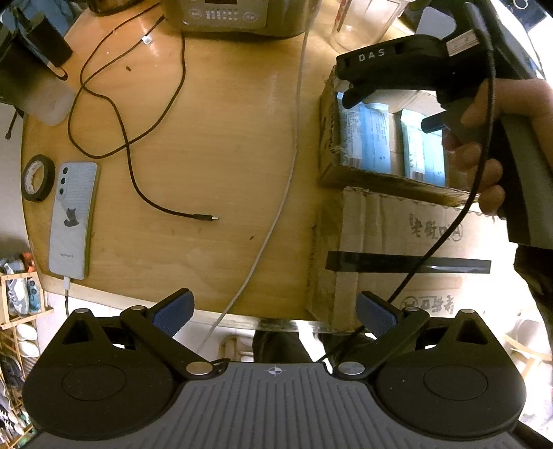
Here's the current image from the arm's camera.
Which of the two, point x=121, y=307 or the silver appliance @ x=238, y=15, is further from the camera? point x=121, y=307
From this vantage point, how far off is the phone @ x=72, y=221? about 261 mm
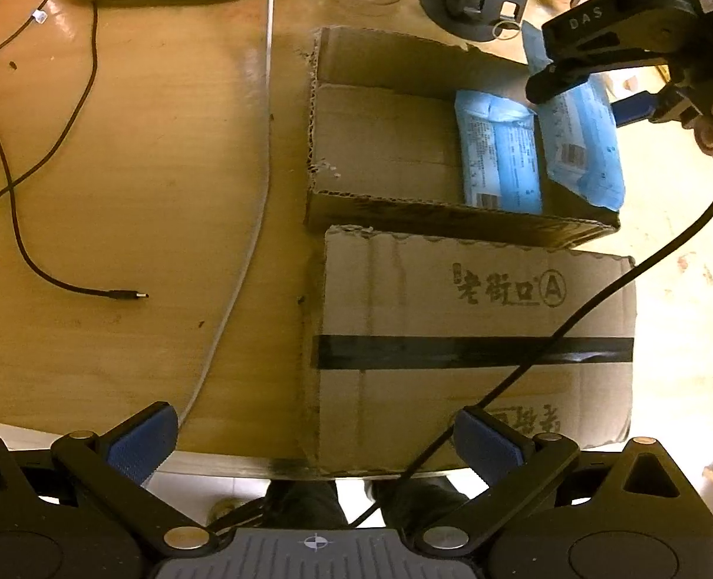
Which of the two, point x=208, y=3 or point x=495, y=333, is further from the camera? point x=208, y=3
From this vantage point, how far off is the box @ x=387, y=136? about 332 mm
